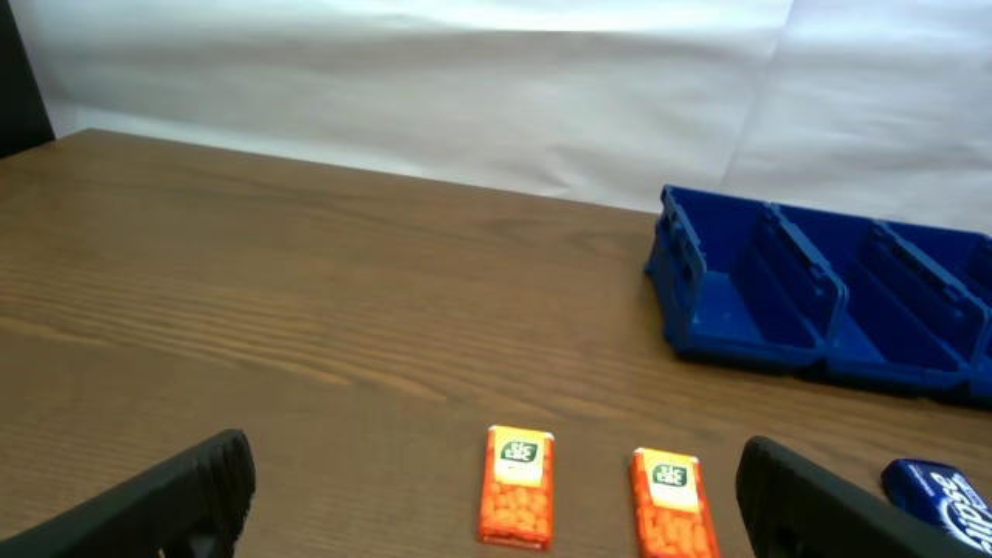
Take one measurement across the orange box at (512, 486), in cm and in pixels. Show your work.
Actual size ≈ 3.6 cm
Endpoints: (484, 484), (552, 490)
Size in pixels = sqrt((552 - 484)^2 + (490 - 484)^2) = 68 px
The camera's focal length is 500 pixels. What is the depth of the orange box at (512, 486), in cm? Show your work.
Depth = focal length * actual size / size in pixels = 500 * 3.6 / 68 = 26.5 cm
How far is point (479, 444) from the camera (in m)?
0.30
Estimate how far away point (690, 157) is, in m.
0.58
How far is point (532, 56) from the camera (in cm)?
54.2
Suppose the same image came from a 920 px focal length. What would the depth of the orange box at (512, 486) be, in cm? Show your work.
Depth = focal length * actual size / size in pixels = 920 * 3.6 / 68 = 48.7 cm
